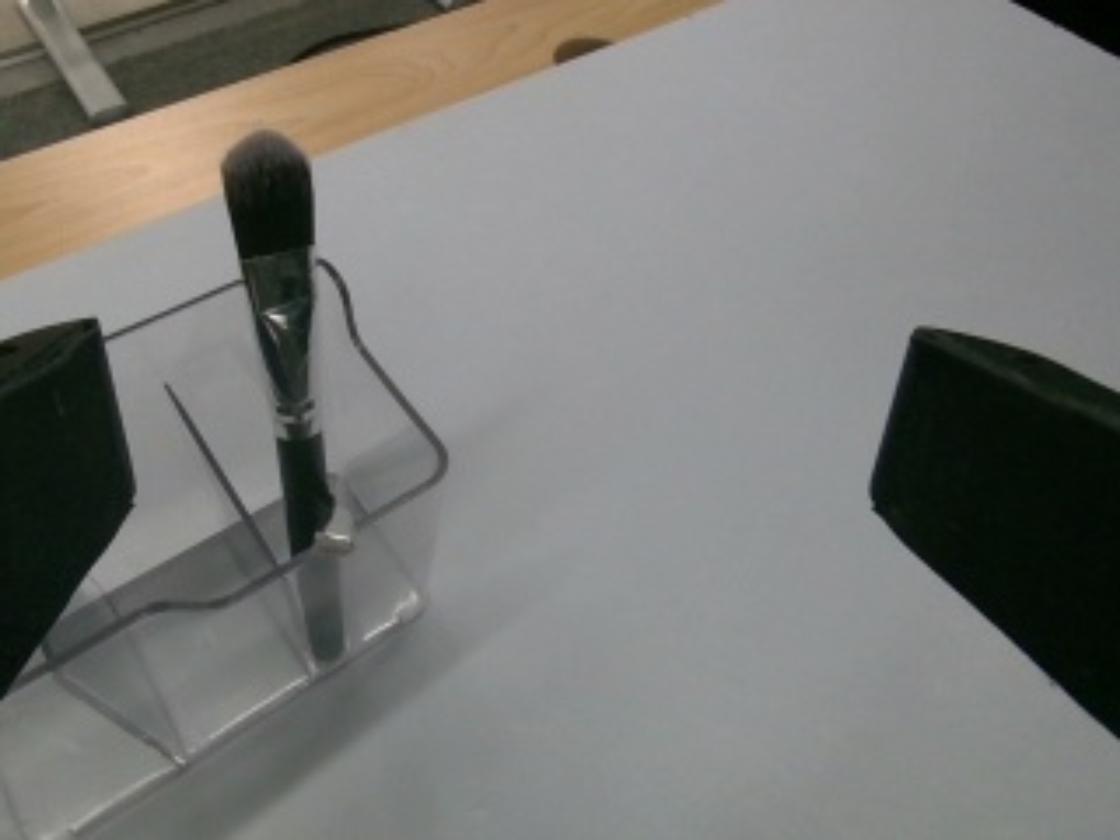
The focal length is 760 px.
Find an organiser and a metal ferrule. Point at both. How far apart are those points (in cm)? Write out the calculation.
Organiser: at (173, 659), depth ≈ 15.0 cm
Metal ferrule: at (281, 271), depth ≈ 16.5 cm
Offset in the image plane ≈ 8.2 cm
Depth offset = 16.5 - 15.0 = 1.5 cm
Straight-line distance = √(offset in the image plane² + depth offset²) = √(8.2² + 1.5²) = 8.3 cm
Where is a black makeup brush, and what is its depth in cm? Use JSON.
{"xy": [264, 166], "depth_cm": 15.6}
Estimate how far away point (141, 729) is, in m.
0.17
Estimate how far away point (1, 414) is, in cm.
6.8
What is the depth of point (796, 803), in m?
0.21
